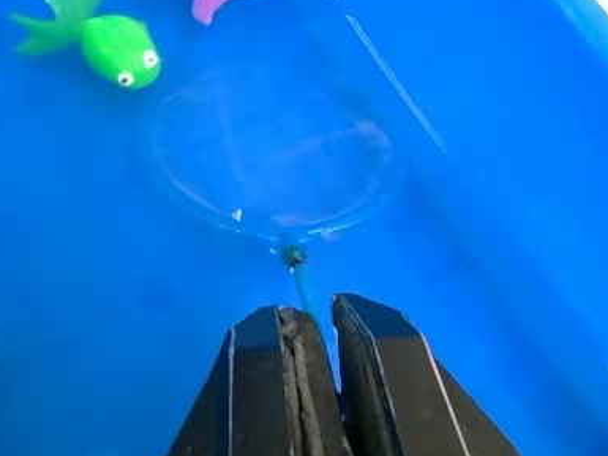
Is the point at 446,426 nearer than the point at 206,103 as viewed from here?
Yes

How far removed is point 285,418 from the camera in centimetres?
6.4

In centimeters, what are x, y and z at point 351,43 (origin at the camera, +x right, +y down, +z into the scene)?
(1.3, -5.2, 18.1)

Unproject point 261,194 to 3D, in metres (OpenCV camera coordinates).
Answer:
(-0.011, -0.008, 0.163)

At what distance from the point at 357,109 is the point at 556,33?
0.059m

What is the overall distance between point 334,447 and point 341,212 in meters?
0.105

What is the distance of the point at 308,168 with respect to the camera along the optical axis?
169mm

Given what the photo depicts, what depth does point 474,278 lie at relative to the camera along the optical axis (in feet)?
0.528

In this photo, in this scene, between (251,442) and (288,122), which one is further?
(288,122)

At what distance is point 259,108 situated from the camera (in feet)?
0.569

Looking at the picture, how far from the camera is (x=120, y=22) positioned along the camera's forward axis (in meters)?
0.163

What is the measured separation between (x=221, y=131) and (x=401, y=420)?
12.0 centimetres

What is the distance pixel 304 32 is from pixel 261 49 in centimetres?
1.4

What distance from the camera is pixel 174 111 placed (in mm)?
169

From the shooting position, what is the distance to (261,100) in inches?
6.88

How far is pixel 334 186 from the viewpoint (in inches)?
6.60

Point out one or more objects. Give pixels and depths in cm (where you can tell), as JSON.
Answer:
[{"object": "net", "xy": [273, 156]}, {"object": "green fish", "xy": [108, 37], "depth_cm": 16.1}]
